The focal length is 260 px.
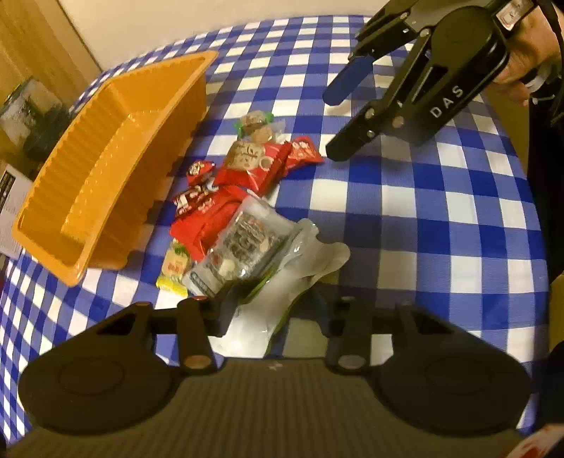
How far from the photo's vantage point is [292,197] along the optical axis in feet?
0.683

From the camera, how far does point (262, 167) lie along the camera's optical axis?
19.7cm

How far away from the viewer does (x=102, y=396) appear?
0.039 meters

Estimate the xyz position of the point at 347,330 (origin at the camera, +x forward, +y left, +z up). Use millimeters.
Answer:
(75, -22, -34)

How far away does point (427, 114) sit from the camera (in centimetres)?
9.6

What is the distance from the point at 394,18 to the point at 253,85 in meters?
0.199

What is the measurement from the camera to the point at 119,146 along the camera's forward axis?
0.307m

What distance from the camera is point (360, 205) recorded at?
0.630ft

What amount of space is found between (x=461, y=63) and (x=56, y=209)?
1.348 feet

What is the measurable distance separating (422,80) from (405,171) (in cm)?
10.9

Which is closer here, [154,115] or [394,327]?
[394,327]

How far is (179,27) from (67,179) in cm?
40.4

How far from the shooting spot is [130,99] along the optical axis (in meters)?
0.315

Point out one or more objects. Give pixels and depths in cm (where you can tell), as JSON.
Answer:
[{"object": "clear grey packet", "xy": [247, 247]}, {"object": "small red packet", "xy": [303, 150], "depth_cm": 20.8}, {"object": "empty orange tray", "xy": [106, 169], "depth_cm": 29.1}]

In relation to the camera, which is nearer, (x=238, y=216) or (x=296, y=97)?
(x=238, y=216)

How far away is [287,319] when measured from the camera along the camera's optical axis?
16.7 cm

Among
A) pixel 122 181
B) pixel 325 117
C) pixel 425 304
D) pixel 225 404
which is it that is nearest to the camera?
pixel 225 404

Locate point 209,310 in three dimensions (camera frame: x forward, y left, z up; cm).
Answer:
(9.8, 2.6, -3.5)
